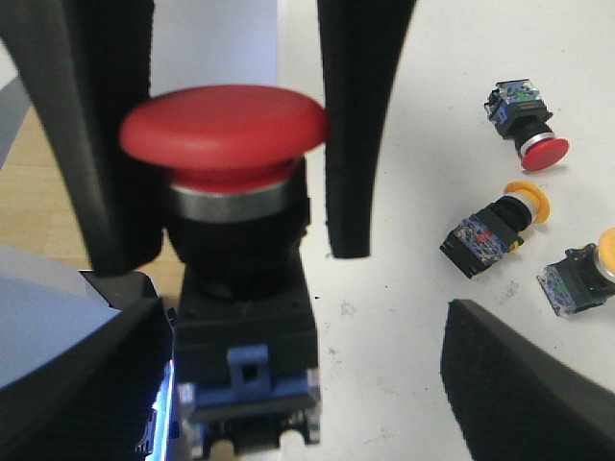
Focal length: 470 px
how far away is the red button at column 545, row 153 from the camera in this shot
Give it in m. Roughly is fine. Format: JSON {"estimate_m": 0.40}
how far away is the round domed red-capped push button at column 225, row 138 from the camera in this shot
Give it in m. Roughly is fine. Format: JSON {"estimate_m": 0.08}
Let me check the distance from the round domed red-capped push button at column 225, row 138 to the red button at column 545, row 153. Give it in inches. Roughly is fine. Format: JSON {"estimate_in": 15}
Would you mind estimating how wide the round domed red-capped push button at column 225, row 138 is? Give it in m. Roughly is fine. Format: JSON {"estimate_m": 0.03}
